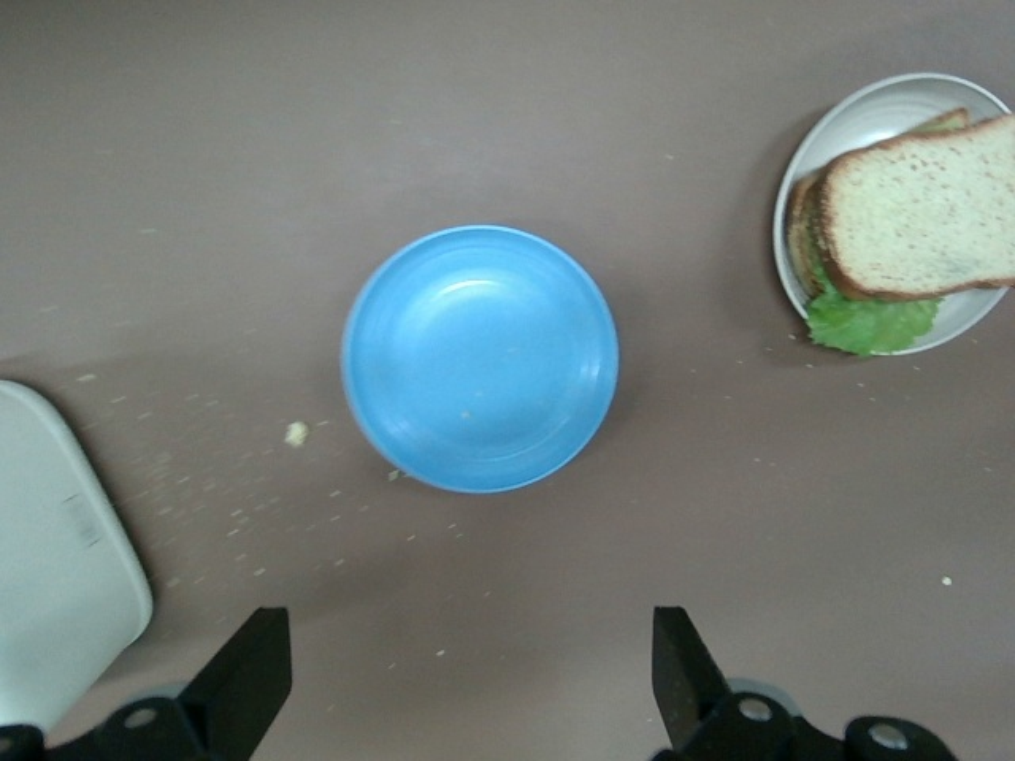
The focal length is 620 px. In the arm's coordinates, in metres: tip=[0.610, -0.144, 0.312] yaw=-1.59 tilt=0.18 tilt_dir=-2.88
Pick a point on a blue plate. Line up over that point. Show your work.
Blue plate: at (481, 357)
Where the gripper would land: (477, 365)
Offset right in the image ≈ 0.003 m
Offset up in the image ≈ 0.006 m
Image right, in the arm's axes = (cos(yaw), sin(yaw)) = (cos(-1.59), sin(-1.59)) = (-0.019, -1.000)
Image up, in the arm's axes = (-sin(yaw), cos(yaw)) = (1.000, -0.019)
Move = offset right × image right + offset up × image up = 0.003 × (-0.019, -1.000) + 0.006 × (1.000, -0.019) = (0.006, -0.003) m
Goal = tip + move = (0.610, -0.144) + (0.006, -0.003) = (0.616, -0.147) m
Distance to move = √(0.006² + (-0.003)²) = 0.007 m
Lined up before the move (within 0.02 m)? 0.007 < 0.02, so yes
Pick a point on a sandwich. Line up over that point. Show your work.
Sandwich: at (900, 225)
Where the gripper would land: (477, 365)
Offset right in the image ≈ 0.304 m
Offset up in the image ≈ 0.098 m
Image right, in the arm's axes = (cos(yaw), sin(yaw)) = (cos(-1.59), sin(-1.59)) = (-0.019, -1.000)
Image up, in the arm's axes = (-sin(yaw), cos(yaw)) = (1.000, -0.019)
Move = offset right × image right + offset up × image up = 0.304 × (-0.019, -1.000) + 0.098 × (1.000, -0.019) = (0.092, -0.306) m
Goal = tip + move = (0.610, -0.144) + (0.092, -0.306) = (0.702, -0.450) m
Distance to move = √(0.092² + (-0.306)²) = 0.320 m
Lined up before the move (within 0.02 m)? 0.320 ≥ 0.02, so no
